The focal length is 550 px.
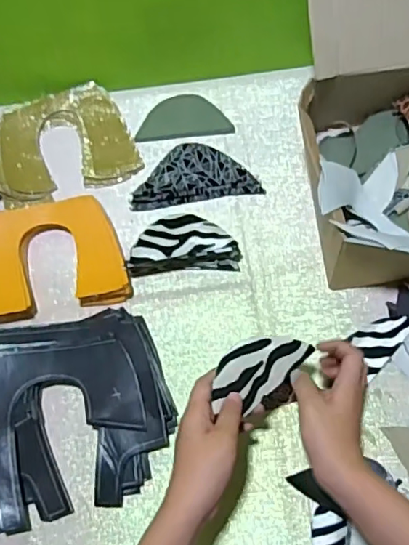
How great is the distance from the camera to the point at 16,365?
0.566m

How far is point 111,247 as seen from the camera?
0.619 metres

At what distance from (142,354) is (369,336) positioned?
23.7 cm

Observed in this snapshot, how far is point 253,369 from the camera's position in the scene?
1.585 feet

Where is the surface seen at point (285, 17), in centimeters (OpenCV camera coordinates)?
(9.7, -28.2, 66.2)

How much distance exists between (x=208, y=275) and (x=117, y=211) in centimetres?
13.4

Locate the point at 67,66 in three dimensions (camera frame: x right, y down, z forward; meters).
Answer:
(-0.154, -0.233, 0.704)

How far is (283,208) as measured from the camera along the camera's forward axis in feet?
2.111

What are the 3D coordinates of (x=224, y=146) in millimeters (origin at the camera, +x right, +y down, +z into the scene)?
(28, -146, 693)

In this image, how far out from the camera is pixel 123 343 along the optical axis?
1.836 feet

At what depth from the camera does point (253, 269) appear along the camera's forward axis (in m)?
0.619

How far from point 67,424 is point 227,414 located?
7.85 inches

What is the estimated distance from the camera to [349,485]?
0.404 metres

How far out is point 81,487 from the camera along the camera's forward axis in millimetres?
537

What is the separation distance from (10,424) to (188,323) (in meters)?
0.202

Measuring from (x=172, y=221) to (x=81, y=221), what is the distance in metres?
0.106

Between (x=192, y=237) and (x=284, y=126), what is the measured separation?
0.200 meters

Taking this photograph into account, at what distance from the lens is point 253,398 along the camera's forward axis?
18.72 inches
